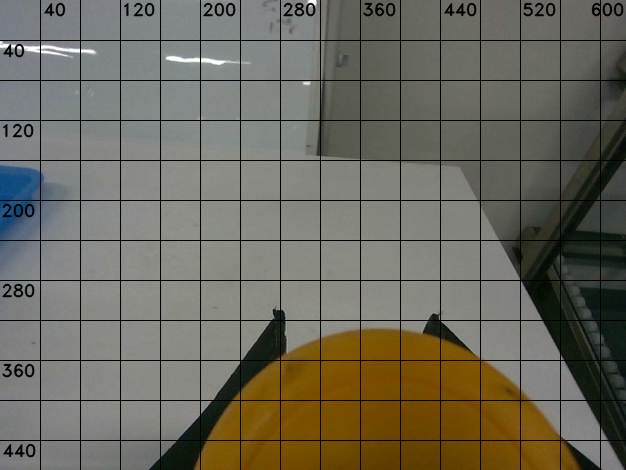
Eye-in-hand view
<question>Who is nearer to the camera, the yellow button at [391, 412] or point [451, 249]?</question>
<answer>the yellow button at [391, 412]</answer>
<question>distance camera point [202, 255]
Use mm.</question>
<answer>461 mm</answer>
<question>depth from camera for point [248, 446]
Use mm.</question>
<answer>61 mm</answer>
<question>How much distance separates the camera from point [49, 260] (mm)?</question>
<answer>431 mm</answer>
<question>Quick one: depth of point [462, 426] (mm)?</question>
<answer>72 mm</answer>
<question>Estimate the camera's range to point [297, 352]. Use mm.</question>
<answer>80 mm</answer>
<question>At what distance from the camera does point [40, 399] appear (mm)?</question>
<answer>319 mm</answer>
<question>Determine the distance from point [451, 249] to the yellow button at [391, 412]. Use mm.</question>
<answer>475 mm</answer>
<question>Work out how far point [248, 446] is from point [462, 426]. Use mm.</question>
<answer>39 mm</answer>
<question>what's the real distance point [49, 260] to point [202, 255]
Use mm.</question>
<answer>165 mm</answer>
